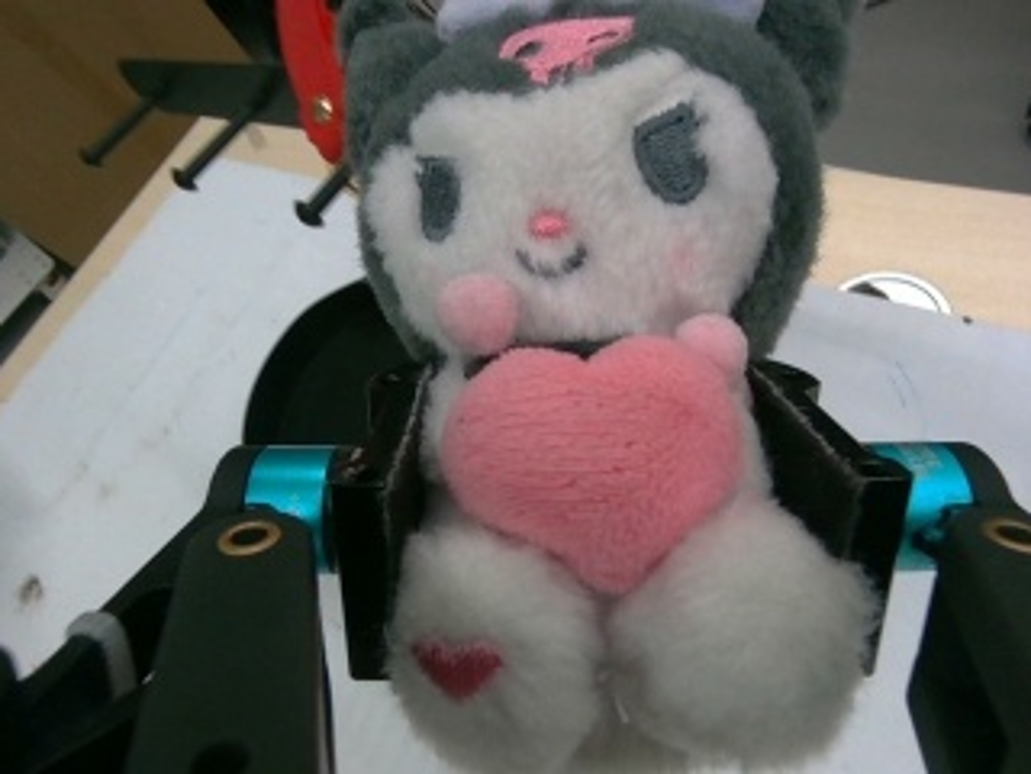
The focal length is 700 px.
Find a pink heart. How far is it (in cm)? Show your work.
Pixel: (591, 443)
Edge pixels: (480, 372), (714, 509)
Size in the image = √((714 - 480)² + (509 - 372)²) = 271 px
Actual size ≈ 2.9 cm
Distance from the camera = focal length × actual size / size in the image = 700 × 2.9 / 271 = 7.5 cm
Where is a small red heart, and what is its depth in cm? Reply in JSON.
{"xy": [462, 665], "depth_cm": 7.1}
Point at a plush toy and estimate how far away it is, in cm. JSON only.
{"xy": [629, 633], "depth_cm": 7.1}
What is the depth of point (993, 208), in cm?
32.8
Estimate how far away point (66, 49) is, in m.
1.60
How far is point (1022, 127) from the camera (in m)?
1.01
